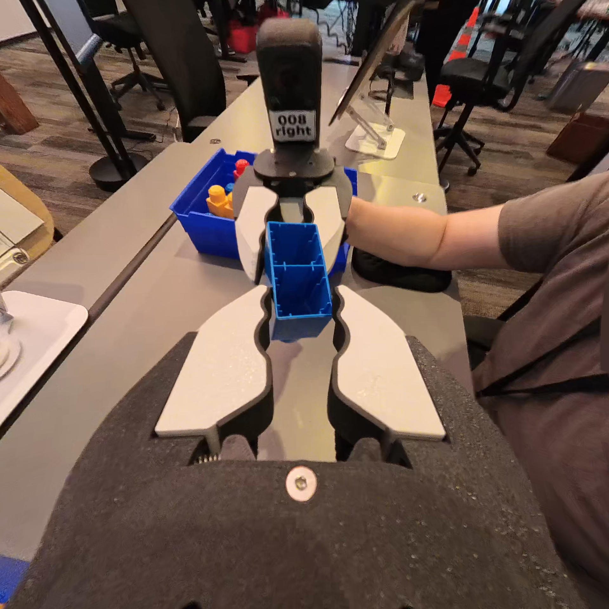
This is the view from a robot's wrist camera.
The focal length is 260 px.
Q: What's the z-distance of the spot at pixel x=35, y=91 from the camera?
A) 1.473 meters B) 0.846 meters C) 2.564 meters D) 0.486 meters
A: C) 2.564 meters
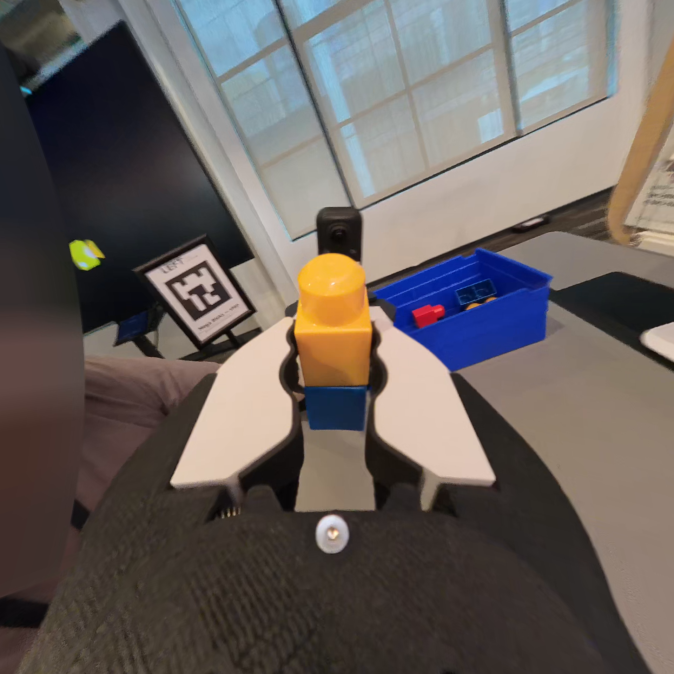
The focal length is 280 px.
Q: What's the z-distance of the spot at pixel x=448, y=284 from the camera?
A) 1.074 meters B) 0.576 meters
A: B) 0.576 meters
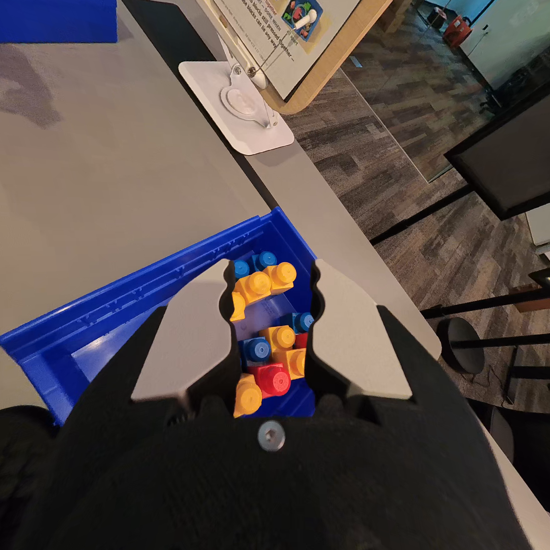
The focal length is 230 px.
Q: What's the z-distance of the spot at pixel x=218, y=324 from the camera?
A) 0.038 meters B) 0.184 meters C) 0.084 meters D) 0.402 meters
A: C) 0.084 meters
